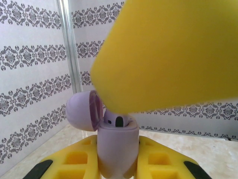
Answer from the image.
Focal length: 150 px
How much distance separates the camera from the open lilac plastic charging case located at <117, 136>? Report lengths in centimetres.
7.3 cm
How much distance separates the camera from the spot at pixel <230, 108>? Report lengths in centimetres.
55.1 cm
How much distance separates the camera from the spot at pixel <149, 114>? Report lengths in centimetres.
67.2 cm
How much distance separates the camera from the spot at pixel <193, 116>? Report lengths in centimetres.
60.6 cm
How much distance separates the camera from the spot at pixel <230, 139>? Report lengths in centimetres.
55.3 cm
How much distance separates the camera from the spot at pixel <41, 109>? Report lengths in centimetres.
56.6 cm
